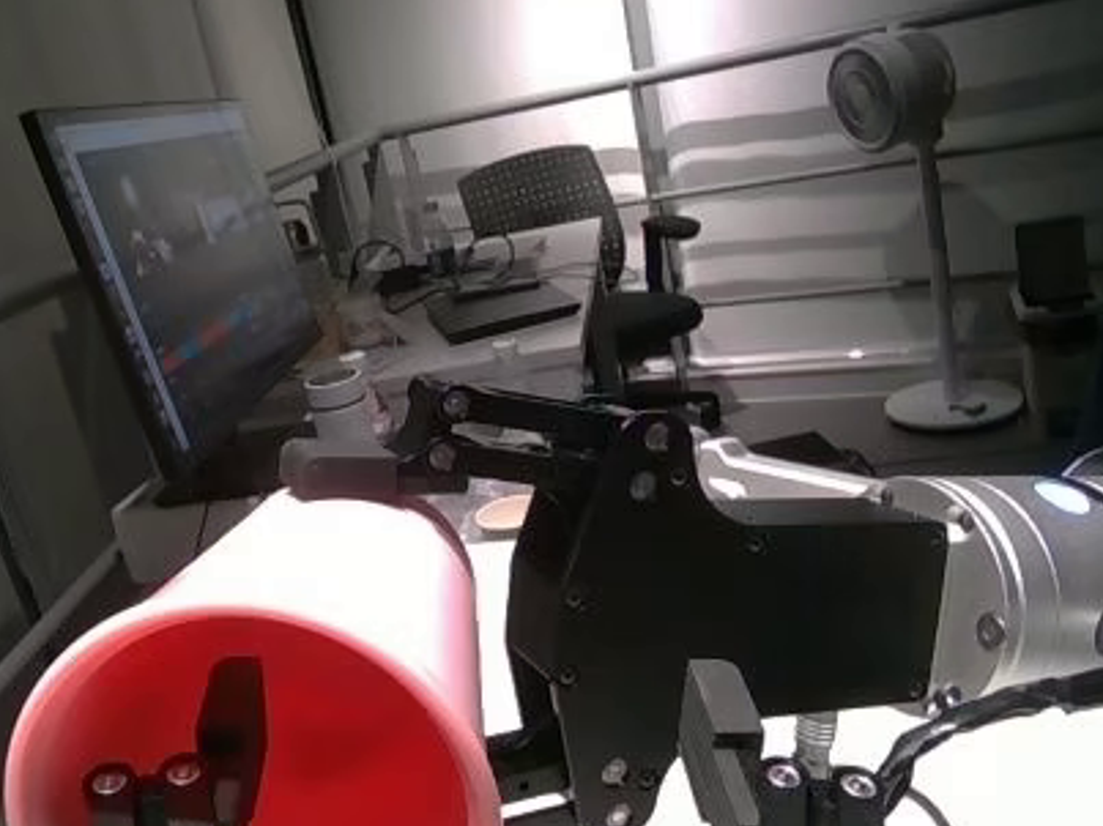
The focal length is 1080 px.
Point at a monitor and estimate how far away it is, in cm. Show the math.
Location: (157, 184)
Opposite edges: (128, 108), (248, 413)
Span in the image = sqrt((248 - 128)^2 + (413 - 108)^2) = 328 px
Actual span: about 37.4 cm
Depth = focal length * actual span / span in the image = 1080 * 37.4 / 328 = 123.1 cm
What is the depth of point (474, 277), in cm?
218.1
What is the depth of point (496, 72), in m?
3.259
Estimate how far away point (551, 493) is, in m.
0.222
